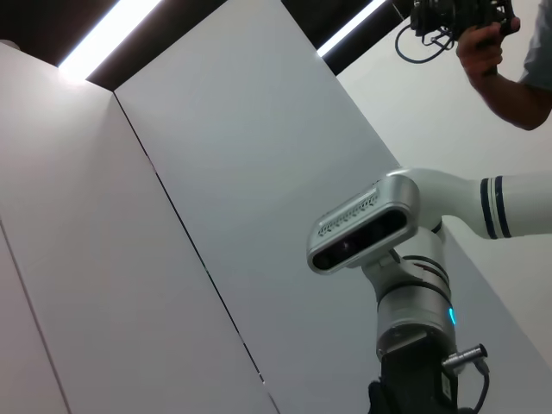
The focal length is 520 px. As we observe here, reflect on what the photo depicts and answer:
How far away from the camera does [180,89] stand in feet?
3.567

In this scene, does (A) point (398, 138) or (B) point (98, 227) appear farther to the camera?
(A) point (398, 138)

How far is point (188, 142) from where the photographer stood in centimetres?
106.8

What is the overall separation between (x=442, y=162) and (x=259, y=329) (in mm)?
1685

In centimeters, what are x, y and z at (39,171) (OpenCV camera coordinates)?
(-33.7, -5.6, 77.5)

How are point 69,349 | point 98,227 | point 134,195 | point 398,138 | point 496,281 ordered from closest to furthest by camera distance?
point 69,349
point 98,227
point 134,195
point 496,281
point 398,138

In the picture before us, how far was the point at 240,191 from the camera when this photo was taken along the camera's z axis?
1.013m

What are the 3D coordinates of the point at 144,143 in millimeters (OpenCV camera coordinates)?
(-263, -138, 1102)

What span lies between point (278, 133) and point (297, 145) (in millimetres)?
47

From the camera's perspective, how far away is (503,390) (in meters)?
0.791

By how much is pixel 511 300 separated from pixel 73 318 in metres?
1.827

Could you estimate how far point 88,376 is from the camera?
0.625 m

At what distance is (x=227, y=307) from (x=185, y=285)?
0.333 ft

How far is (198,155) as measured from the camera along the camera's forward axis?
1.056 metres

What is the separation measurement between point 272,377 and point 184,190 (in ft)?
1.316

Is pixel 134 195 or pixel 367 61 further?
pixel 367 61

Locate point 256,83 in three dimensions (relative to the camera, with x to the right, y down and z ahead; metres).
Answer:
(-0.027, -0.248, 1.033)

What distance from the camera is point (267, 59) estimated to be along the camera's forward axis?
40.68 inches

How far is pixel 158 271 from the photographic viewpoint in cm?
88.0

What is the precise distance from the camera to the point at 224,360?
0.878m

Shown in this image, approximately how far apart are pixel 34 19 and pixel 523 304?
288.1 cm

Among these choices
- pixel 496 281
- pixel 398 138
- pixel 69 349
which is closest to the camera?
pixel 69 349

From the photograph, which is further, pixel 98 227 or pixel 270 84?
pixel 270 84
